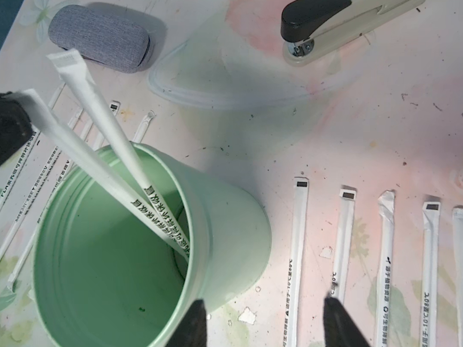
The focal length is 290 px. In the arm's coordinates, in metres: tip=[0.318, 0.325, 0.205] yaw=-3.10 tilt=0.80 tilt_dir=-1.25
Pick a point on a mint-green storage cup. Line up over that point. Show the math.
Mint-green storage cup: at (91, 252)
Going straight down, the gripper lands at: (314, 265)
Error right in the picture ≈ -0.141 m
Error up in the picture ≈ 0.013 m
Picture right, in the arm's axes = (cos(yaw), sin(yaw)) = (cos(-3.10), sin(-3.10)) = (-0.999, -0.042)
Picture up, in the arm's axes = (-sin(yaw), cos(yaw)) = (0.042, -0.999)
Move = error right * picture right + error up * picture up = -0.141 * (-0.999, -0.042) + 0.013 * (0.042, -0.999) = (0.141, -0.007) m
Goal = tip + move = (0.318, 0.325) + (0.141, -0.007) = (0.459, 0.318) m
Distance to move = sqrt(0.141^2 + (-0.007)^2) = 0.141 m
Lined up before moving (within 0.02 m)? 0.141 >= 0.02, so no
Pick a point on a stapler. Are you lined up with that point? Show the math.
Stapler: at (332, 16)
Going straight down, the gripper lands at: (314, 265)
Error right in the picture ≈ 0.032 m
Error up in the picture ≈ 0.212 m
Picture right, in the arm's axes = (cos(yaw), sin(yaw)) = (cos(-3.10), sin(-3.10)) = (-0.999, -0.042)
Picture up, in the arm's axes = (-sin(yaw), cos(yaw)) = (0.042, -0.999)
Move = error right * picture right + error up * picture up = 0.032 * (-0.999, -0.042) + 0.212 * (0.042, -0.999) = (-0.023, -0.213) m
Goal = tip + move = (0.318, 0.325) + (-0.023, -0.213) = (0.295, 0.112) m
Distance to move = sqrt((-0.023)^2 + (-0.213)^2) = 0.214 m
Lined up (within 0.02 m)? 0.214 >= 0.02, so no
